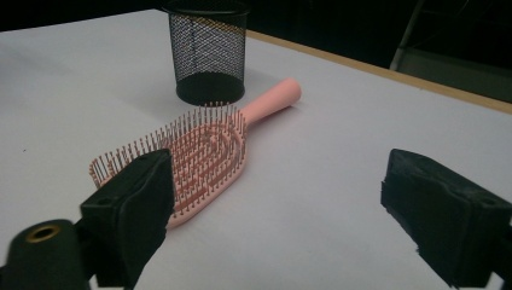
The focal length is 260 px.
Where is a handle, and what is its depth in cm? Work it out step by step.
Pixel: (281, 94)
Edge pixels: (264, 91), (276, 110)
Size in the image = sqrt((276 - 264)**2 + (110 - 91)**2) = 22 px
True size ~ 2.3 cm
Distance from the camera = focal length * true size / size in the image = 260 * 2.3 / 22 = 27.2 cm
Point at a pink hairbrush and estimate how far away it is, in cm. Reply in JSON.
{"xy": [203, 138], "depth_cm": 23.6}
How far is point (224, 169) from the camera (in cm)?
21.0
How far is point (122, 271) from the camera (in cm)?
6.2
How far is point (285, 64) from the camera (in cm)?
40.8
